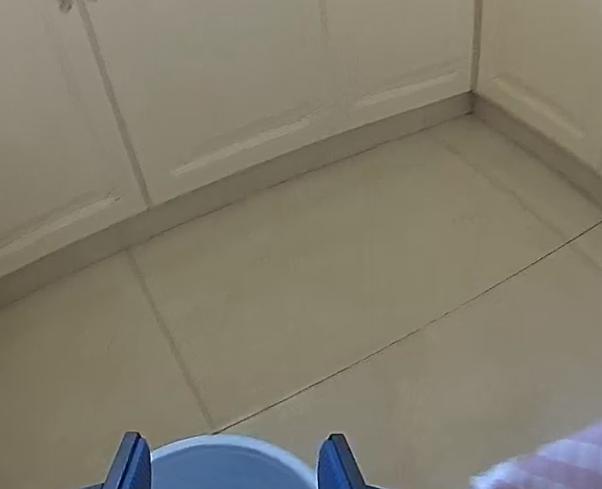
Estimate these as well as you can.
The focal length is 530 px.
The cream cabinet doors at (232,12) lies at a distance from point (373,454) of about 77 cm.
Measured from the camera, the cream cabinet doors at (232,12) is 89 cm away.
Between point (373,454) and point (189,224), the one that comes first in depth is point (373,454).
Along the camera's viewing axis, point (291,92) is 106 cm out.
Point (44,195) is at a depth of 90 cm.
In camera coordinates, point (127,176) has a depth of 97 cm.
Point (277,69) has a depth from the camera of 101 cm.
